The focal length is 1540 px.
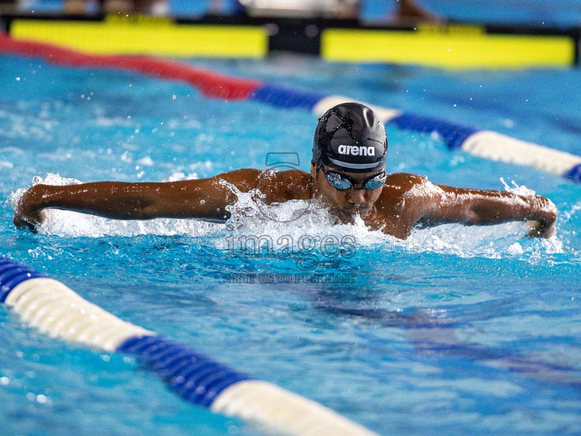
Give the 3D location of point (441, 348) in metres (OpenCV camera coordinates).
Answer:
(0.48, 0.41, 4.86)

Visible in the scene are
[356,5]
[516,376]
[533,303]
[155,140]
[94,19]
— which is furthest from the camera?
[356,5]

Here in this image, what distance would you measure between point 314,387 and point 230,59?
15.2 m

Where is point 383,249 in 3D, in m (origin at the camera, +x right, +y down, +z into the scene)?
(0.40, 0.14, 6.59)

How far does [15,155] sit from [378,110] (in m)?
4.17

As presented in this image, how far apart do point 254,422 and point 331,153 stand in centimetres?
204

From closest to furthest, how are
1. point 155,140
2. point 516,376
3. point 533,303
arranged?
point 516,376 → point 533,303 → point 155,140

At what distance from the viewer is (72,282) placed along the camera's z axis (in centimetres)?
577

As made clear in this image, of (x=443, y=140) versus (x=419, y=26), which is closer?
(x=443, y=140)

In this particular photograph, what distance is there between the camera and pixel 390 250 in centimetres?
663

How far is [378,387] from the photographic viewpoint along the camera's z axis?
173 inches

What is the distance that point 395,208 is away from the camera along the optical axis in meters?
6.49

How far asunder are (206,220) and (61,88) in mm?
8643

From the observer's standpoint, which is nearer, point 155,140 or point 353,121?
point 353,121

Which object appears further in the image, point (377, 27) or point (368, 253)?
point (377, 27)

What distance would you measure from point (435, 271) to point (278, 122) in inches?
240

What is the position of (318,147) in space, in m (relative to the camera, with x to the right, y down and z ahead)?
(0.11, -0.27, 5.99)

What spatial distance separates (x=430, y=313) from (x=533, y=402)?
4.13ft

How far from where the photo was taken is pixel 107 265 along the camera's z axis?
6164mm

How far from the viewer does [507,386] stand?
440 cm

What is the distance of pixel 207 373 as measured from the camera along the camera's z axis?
4.34 m

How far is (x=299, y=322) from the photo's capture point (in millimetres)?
5238

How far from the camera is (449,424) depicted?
3996mm
